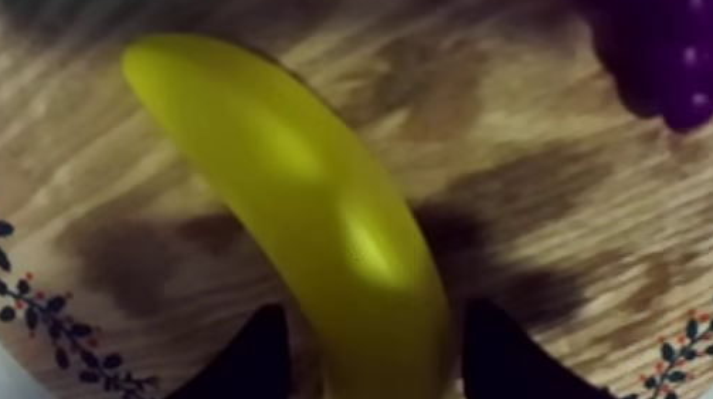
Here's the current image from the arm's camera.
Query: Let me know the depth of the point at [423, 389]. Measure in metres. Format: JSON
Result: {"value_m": 0.131}
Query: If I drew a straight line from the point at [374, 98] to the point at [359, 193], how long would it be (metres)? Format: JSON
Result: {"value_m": 0.040}
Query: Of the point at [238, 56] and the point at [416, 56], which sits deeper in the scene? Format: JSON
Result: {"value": "point at [416, 56]"}
